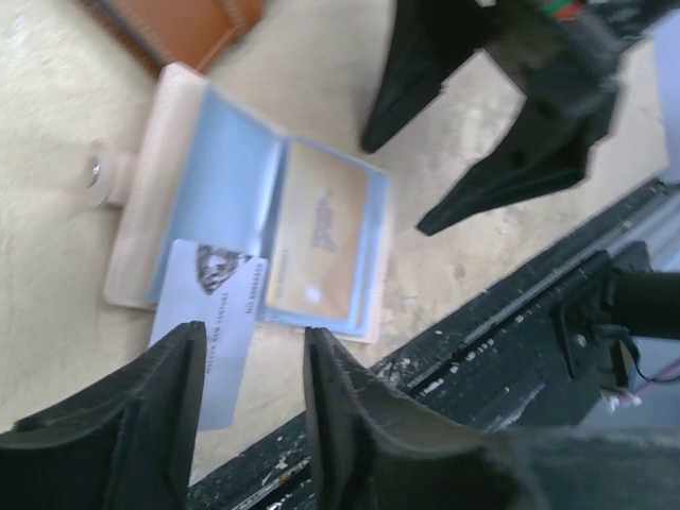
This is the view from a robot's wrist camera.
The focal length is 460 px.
[request] If the arm must grab whichever item is horizontally nearer the left edge of the image, which does it take, the brown wallet or the yellow credit card at 312,275?
[reply] the brown wallet
[request] Would the centre of the photo get closer to the beige card holder at 134,183 if the beige card holder at 134,183 were nudged slightly leftward?
[reply] no
[request] To drag a cursor across this photo from the brown wallet to the yellow credit card at 312,275, which way would you move the mouse, left or right?
[reply] right
